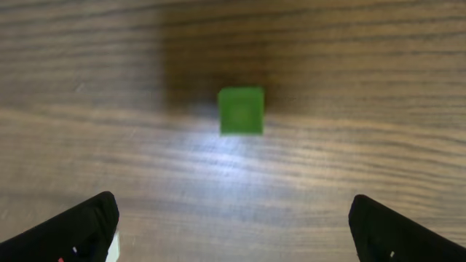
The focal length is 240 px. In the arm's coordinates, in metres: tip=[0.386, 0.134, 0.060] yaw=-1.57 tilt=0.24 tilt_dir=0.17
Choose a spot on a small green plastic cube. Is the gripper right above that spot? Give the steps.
Small green plastic cube: pixel (242, 110)
Where the gripper would land: (238, 147)
Gap right in the picture ≈ 0.002 m
Gap up in the picture ≈ 0.032 m
Picture right, in the arm's axes = (cos(yaw), sin(yaw)) = (cos(-1.57), sin(-1.57)) = (0.001, -1.000)
Picture up, in the arm's axes = (-sin(yaw), cos(yaw)) = (1.000, 0.001)
Move = gap right × picture right + gap up × picture up = 0.002 × (0.001, -1.000) + 0.032 × (1.000, 0.001) = (0.032, -0.002) m
Target = tip + move = (0.386, 0.134) + (0.032, -0.002) = (0.418, 0.132) m
Length of the move = √(0.032² + (-0.002)²) = 0.032 m
Lined up (within 0.02 m)? 0.032 ≥ 0.02, so no
